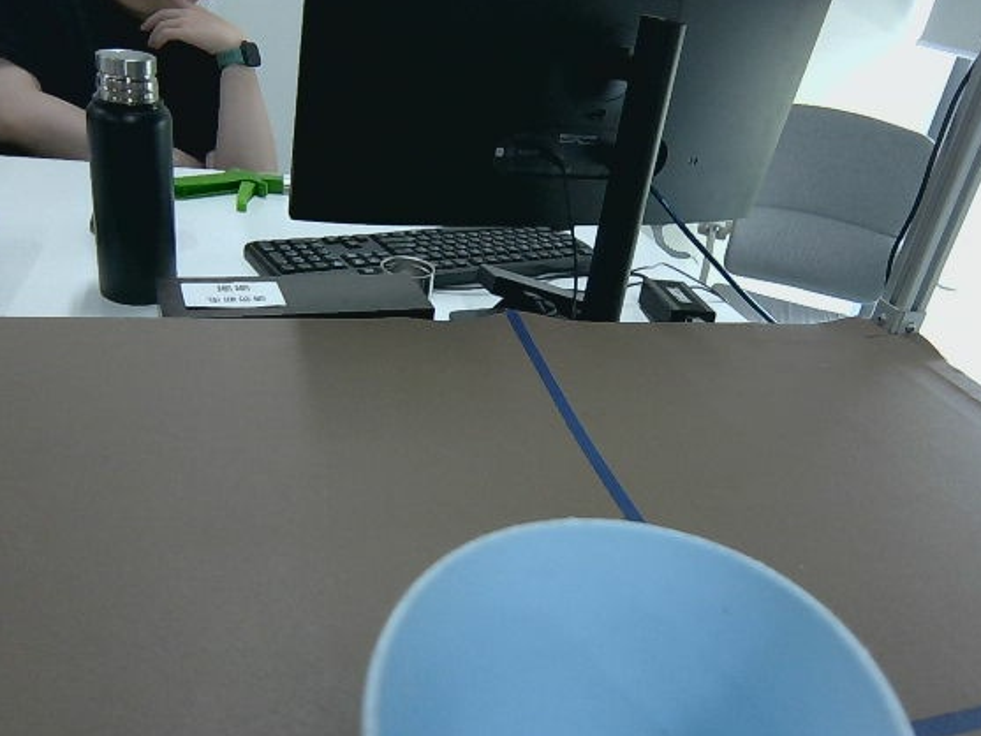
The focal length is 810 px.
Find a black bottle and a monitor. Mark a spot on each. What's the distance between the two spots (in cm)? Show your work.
Black bottle: at (127, 117), depth ≈ 69.6 cm
Monitor: at (464, 74), depth ≈ 65.9 cm
Offset in the image plane ≈ 29.2 cm
Depth offset = 69.6 − 65.9 = 3.7 cm
Total distance = √(offset in the image plane² + depth offset²) = √(29.2² + 3.7²) = 29.4 cm
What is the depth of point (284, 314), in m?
0.664
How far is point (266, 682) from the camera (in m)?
0.316
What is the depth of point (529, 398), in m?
0.540
